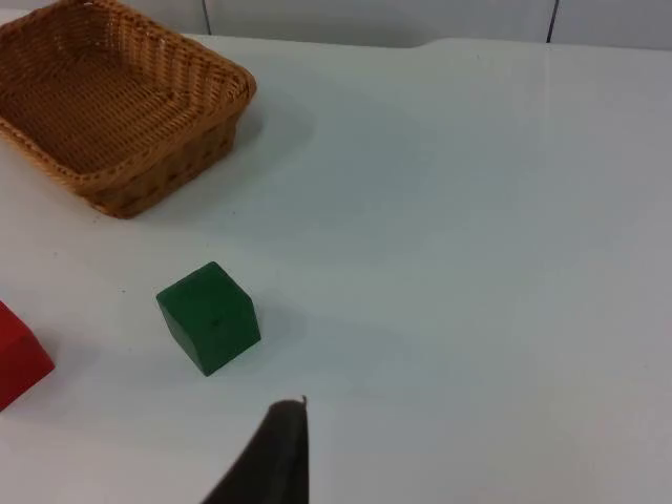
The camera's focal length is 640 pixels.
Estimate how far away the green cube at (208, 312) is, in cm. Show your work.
True span ~ 6.7 cm
Endpoints: (184, 277), (238, 355)
Span in pixels = sqrt((238 - 184)**2 + (355 - 277)**2) = 95 px
Distance from the camera = focal length * true span / span in pixels = 640 * 6.7 / 95 = 45.1 cm
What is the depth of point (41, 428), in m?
0.433
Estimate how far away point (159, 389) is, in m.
0.449
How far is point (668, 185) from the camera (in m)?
0.558
